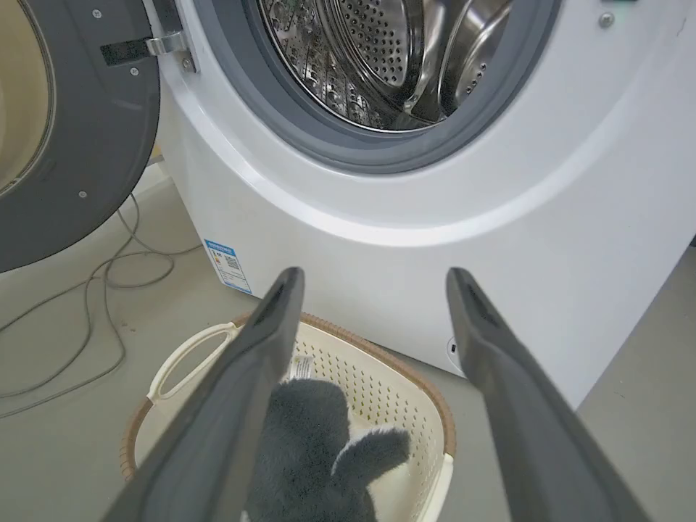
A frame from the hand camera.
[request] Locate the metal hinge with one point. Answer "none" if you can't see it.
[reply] [159, 46]
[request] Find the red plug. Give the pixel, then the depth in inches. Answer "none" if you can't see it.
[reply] none
